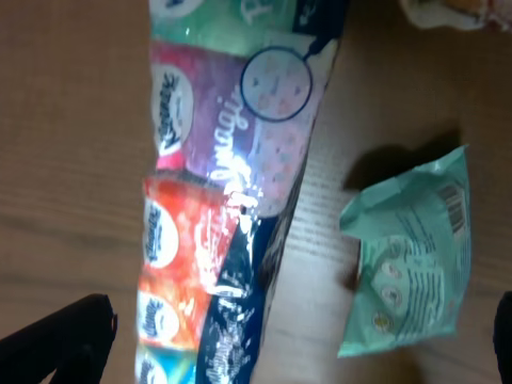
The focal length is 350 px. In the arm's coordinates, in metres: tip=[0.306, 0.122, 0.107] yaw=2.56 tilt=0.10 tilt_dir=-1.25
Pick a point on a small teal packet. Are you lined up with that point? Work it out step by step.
Small teal packet: at (406, 217)
Where the gripper would land: (288, 212)
Gap right in the image: about 0.057 m
Gap up in the image: about -0.007 m
Image right, in the arm's axes = (cos(yaw), sin(yaw)) = (cos(2.56), sin(2.56)) = (-0.836, 0.549)
Image up, in the arm's axes = (-sin(yaw), cos(yaw)) = (-0.549, -0.836)
Move = gap right * image right + gap up * image up = 0.057 * (-0.836, 0.549) + (-0.007) * (-0.549, -0.836) = (-0.044, 0.037) m
Target = tip + move = (0.306, 0.122) + (-0.044, 0.037) = (0.262, 0.159) m
Length of the move = sqrt((-0.044)^2 + 0.037^2) = 0.057 m
Lined up (within 0.02 m)? 0.057 >= 0.02, so no
